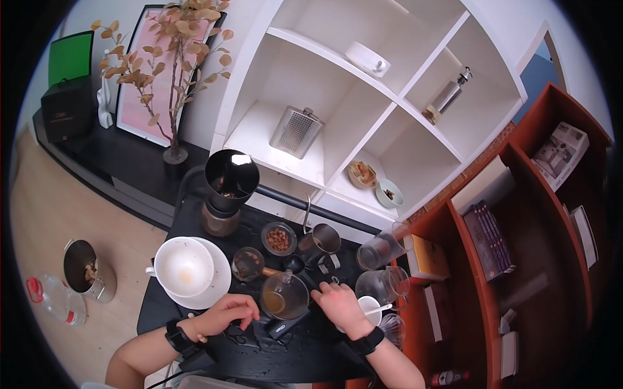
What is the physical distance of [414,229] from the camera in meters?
0.750

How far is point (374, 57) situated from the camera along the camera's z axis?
36.4cm

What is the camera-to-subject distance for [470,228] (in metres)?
0.524

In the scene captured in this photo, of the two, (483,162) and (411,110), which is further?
(483,162)

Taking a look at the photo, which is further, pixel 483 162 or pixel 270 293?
pixel 483 162

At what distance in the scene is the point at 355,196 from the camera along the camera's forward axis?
0.702m

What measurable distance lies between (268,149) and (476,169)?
0.735 meters

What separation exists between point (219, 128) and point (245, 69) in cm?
18.7

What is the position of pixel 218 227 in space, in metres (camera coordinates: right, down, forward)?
(-0.198, 0.069, 0.371)

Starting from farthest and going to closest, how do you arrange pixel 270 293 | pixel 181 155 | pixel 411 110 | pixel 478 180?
pixel 181 155 → pixel 478 180 → pixel 411 110 → pixel 270 293

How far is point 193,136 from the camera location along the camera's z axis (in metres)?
0.910

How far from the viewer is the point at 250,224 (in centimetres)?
46.5

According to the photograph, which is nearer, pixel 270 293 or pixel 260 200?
pixel 270 293

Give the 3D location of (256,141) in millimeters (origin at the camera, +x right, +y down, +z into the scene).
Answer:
(-194, -172, 627)

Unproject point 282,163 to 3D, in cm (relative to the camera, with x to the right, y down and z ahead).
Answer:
(-10.2, -9.4, 60.9)

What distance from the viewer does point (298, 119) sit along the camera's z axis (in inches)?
22.27

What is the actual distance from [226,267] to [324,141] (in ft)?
2.176

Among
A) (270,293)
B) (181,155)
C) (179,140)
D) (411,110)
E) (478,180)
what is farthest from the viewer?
(179,140)

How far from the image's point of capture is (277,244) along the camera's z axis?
1.438 feet

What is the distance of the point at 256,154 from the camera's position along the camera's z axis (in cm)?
59.0

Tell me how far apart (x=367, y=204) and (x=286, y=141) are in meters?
0.362

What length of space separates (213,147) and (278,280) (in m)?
0.419

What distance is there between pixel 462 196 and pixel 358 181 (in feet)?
1.273
